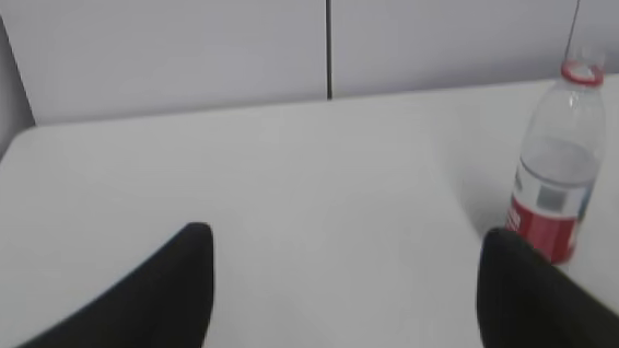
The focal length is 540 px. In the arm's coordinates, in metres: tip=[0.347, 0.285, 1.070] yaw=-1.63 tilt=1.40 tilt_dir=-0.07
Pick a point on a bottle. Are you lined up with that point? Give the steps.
Bottle: pixel (557, 166)
Going straight down, the gripper lands: below the image
Offset right in the image ≈ 0.158 m
Offset up in the image ≈ 0.226 m
Image right, in the arm's axes = (cos(yaw), sin(yaw)) = (cos(-1.63), sin(-1.63)) = (-0.059, -0.998)
Image up, in the arm's axes = (-sin(yaw), cos(yaw)) = (0.998, -0.059)
Move = offset right · image right + offset up · image up = 0.158 · (-0.059, -0.998) + 0.226 · (0.998, -0.059) = (0.216, -0.171) m
Goal = tip + move = (0.347, 0.285) + (0.216, -0.171) = (0.563, 0.114) m
Distance to move = √(0.216² + (-0.171)²) = 0.275 m
Lined up (within 0.02 m)? 0.275 ≥ 0.02, so no
